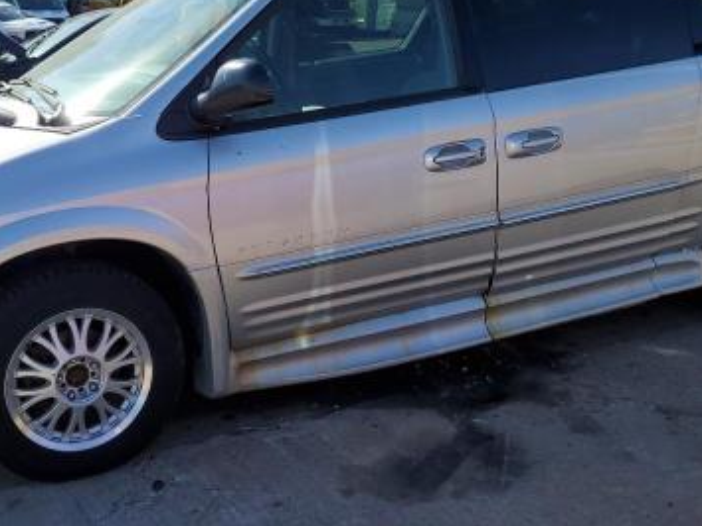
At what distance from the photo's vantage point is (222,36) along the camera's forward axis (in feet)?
11.8

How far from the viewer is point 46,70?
4.30 m

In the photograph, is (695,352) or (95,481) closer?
(95,481)

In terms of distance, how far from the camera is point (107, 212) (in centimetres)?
332

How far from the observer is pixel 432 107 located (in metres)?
3.80

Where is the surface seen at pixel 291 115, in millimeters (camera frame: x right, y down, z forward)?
(-219, -544, 3621)

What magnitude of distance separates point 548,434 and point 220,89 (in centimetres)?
179

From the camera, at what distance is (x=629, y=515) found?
3278mm

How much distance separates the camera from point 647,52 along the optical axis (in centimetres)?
433

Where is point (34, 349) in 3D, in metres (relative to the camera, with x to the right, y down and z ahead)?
(-1.10, 0.30, 3.41)

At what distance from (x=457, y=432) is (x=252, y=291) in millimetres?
971

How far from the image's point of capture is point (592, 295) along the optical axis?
4.38 metres

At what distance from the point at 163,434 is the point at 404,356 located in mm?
989

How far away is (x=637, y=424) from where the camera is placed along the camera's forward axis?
3910 millimetres

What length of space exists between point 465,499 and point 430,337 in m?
0.77

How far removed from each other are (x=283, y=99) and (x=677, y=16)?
1.96 m

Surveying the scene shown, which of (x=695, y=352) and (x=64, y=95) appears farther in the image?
(x=695, y=352)

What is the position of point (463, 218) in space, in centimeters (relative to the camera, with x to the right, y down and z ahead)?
(44, -18, 389)

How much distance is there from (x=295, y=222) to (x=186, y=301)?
1.67 feet

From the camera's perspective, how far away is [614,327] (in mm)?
4934
